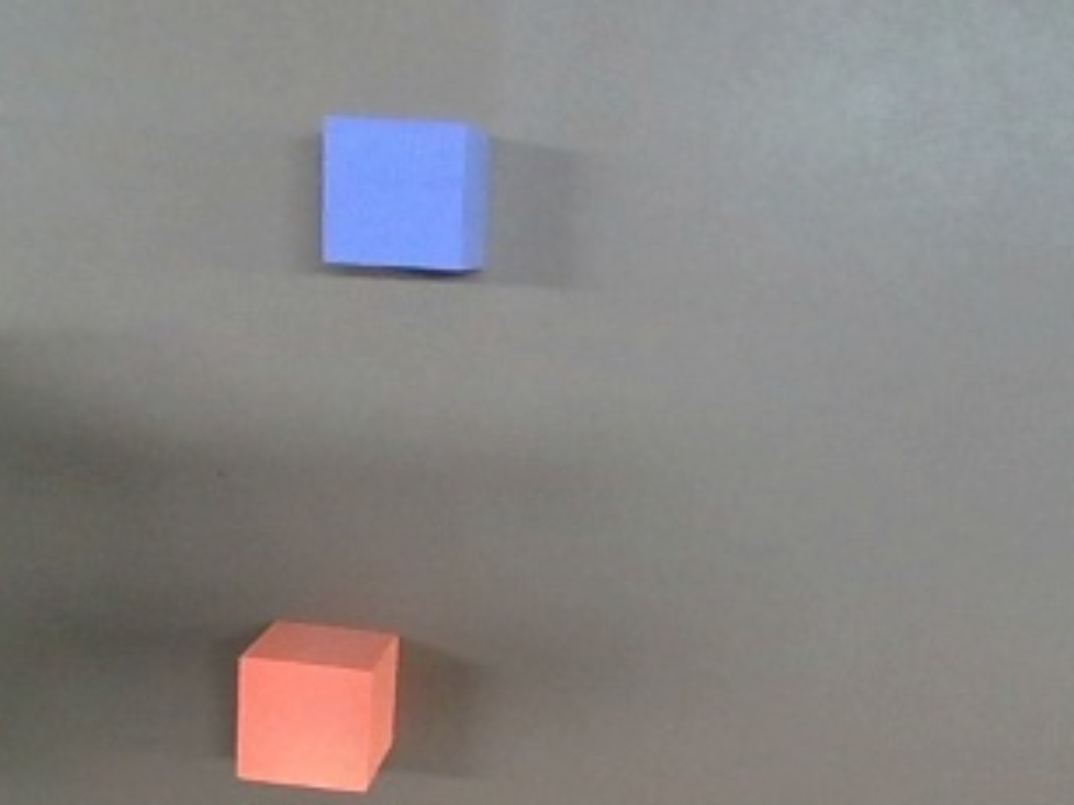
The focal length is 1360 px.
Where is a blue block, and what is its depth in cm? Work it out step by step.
Pixel: (400, 183)
Edge pixels: (321, 190), (486, 199)
Span in pixels = √((486 - 321)² + (199 - 190)²) = 165 px
Real span ≈ 6.9 cm
Distance = focal length × real span / span in pixels = 1360 × 6.9 / 165 = 56.9 cm
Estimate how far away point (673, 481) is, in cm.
65.1
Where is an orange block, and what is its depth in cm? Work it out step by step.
Pixel: (316, 726)
Edge pixels: (311, 784), (320, 627)
Span in pixels = √((320 - 311)² + (784 - 627)²) = 157 px
Real span ≈ 7.6 cm
Distance = focal length × real span / span in pixels = 1360 × 7.6 / 157 = 65.8 cm
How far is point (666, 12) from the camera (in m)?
0.600
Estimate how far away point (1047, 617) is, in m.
0.654
